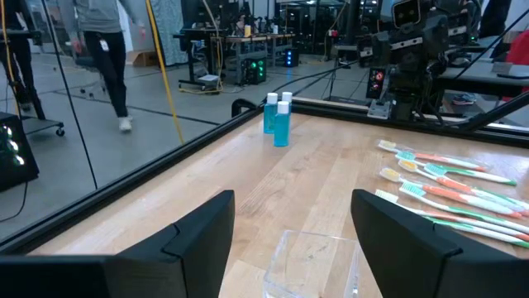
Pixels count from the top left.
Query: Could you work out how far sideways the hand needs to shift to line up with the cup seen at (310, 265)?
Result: Right: 3.6 cm.
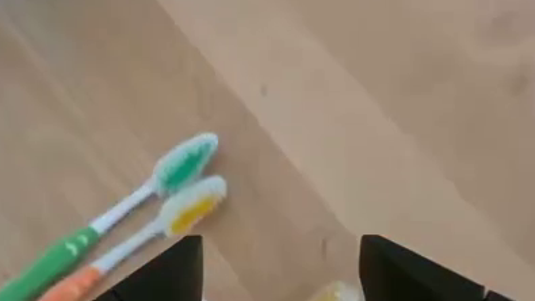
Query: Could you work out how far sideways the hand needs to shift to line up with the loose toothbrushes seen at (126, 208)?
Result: Left: 5.9 cm.
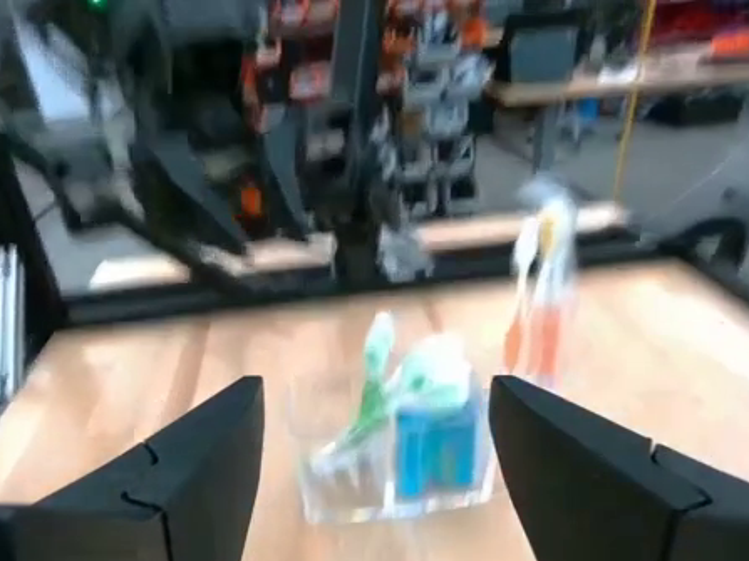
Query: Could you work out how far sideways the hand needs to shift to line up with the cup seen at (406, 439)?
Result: Right: 3.9 cm.
